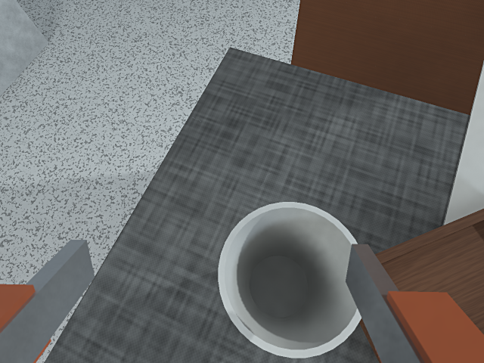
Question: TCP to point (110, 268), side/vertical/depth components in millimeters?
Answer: 95 millimetres to the left, then 77 millimetres down, then 91 millimetres forward

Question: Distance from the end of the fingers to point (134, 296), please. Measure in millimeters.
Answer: 140 millimetres

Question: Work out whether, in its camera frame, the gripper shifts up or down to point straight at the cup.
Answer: down

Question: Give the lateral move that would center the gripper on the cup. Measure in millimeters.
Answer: 41 millimetres to the right

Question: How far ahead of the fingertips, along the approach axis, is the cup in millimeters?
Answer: 81 millimetres

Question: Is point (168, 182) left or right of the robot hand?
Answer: left

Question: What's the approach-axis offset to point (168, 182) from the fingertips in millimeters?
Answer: 141 millimetres

